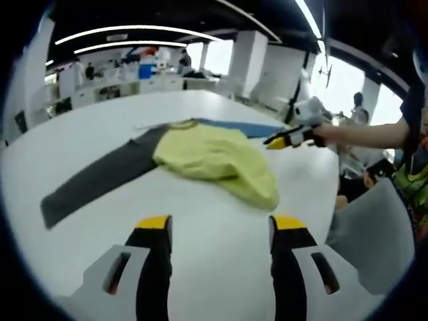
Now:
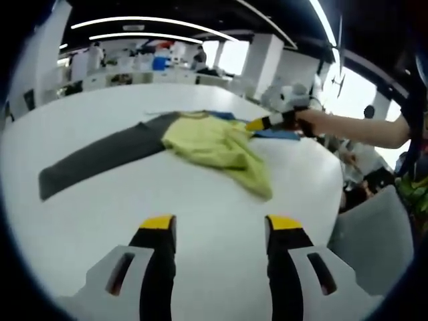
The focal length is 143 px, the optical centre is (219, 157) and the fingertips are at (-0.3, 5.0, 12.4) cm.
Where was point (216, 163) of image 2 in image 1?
[208, 176]
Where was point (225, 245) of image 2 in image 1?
[224, 255]
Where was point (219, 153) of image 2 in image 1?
[209, 165]
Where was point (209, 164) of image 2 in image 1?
[202, 178]
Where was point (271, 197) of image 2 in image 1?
[266, 205]
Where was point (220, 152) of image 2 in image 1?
[211, 164]
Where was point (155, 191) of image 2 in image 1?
[153, 210]
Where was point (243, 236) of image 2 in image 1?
[241, 246]
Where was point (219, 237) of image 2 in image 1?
[218, 249]
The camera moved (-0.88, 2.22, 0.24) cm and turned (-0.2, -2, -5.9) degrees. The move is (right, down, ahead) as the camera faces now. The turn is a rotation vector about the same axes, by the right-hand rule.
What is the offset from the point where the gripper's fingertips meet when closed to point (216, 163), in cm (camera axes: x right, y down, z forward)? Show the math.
In image 1: (208, 176)
Lens distortion: small
Corrected for the turn = (208, 176) rotated by (0.2, 2, 5.9) degrees = (211, 174)
Parallax in y = 174 - 163 = 11 px
Pixels from centre = 174 - 157 = 17 px
Depth = (focal length * move down - pixels from centre * move ahead) / parallax = (143 * 2.22 - 17 * 0.24) / 11 = (317.46 - 4.08) / 11 = 313.38 / 11 = 28.5 cm
Right of the camera = (x - centre x) * depth / focal length = (216 - 219) * 28.5 / 143 = -0.6 cm
Down from the camera = (y - centre y) * depth / focal length = (163 - 157) * 28.5 / 143 = 1.2 cm
Offset = (right, down, depth) - fingertips = (-0.6, 1.2, 28.5) - (-0.3, 5.0, 12.4) = (-0.3, -3.8, 16.1) cm
Would the fingertips close on that exact spot? no
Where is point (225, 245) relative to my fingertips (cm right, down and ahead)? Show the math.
In image 1: (224, 255)
Lens distortion: too large to triangulate
Estimated depth: about 16.1 cm
Right of the camera: about 0.7 cm
Down from the camera: about 11.5 cm
Offset = (right, down, depth) - fingertips = (0.7, 11.5, 16.1) - (-0.3, 5.0, 12.4) = (1.0, 6.5, 3.7) cm
Would the fingertips close on that exact spot? no
